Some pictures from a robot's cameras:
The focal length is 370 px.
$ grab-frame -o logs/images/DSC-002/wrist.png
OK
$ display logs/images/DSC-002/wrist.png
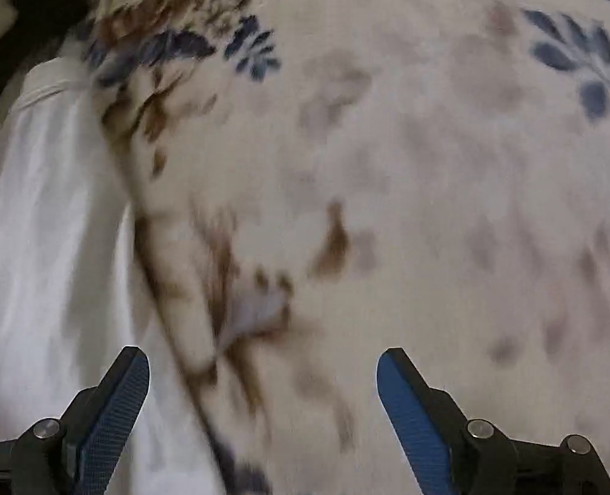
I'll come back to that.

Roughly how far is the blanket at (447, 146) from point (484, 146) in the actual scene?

2.0 centimeters

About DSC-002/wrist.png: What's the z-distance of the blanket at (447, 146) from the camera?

16.7 centimeters

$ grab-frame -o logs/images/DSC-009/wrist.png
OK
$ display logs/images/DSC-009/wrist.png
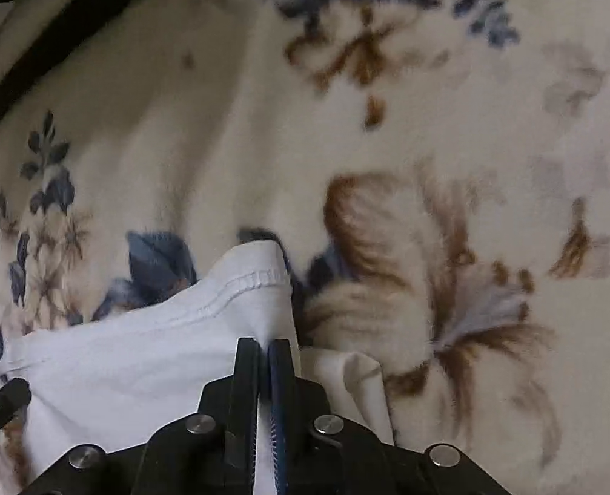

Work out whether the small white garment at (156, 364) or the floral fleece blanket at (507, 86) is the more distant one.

The small white garment

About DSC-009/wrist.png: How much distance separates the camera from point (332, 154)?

16.7 centimeters

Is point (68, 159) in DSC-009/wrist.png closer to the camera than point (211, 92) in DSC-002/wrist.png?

Nope

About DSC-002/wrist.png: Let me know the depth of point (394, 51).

17.5 centimeters

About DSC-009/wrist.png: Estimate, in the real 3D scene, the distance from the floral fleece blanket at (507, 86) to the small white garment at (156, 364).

21.6 centimeters

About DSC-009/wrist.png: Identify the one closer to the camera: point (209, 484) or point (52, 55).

Point (209, 484)

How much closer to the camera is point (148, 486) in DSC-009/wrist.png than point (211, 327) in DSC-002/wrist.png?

12.2 centimeters

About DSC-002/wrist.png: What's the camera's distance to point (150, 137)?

18.6 centimeters

